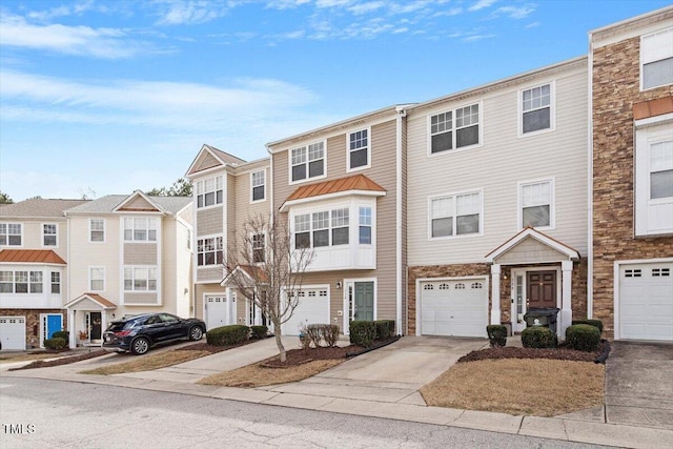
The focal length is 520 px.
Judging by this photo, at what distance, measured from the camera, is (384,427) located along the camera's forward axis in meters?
8.05

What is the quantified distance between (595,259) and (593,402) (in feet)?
21.0

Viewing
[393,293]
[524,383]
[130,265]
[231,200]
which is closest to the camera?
[524,383]

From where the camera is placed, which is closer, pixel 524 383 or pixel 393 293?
pixel 524 383

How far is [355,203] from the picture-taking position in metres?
18.9

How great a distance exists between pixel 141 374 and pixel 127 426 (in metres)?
7.12

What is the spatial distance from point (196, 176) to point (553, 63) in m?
17.1

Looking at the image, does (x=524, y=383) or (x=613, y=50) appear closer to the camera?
(x=524, y=383)

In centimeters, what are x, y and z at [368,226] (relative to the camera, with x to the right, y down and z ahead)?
(119, 8, 1920)

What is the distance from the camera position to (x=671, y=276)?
13352 millimetres

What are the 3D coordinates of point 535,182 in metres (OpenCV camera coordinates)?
(6.26, -1.32, 16.20)

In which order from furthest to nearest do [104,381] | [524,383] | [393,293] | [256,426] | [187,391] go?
[393,293], [104,381], [187,391], [524,383], [256,426]

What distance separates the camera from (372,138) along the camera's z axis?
19.8m

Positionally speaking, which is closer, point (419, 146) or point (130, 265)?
point (419, 146)

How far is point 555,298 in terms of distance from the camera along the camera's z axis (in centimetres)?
1574

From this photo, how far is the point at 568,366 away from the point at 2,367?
2008 centimetres

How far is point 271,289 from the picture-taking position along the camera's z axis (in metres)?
15.1

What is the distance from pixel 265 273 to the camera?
15812mm

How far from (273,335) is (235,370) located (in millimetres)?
6797

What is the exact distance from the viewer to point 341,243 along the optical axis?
757 inches

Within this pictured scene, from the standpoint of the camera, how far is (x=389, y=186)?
1912 centimetres

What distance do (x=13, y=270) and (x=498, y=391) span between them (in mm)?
31653

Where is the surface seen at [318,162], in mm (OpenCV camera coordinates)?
(-762, -2569, 21344)
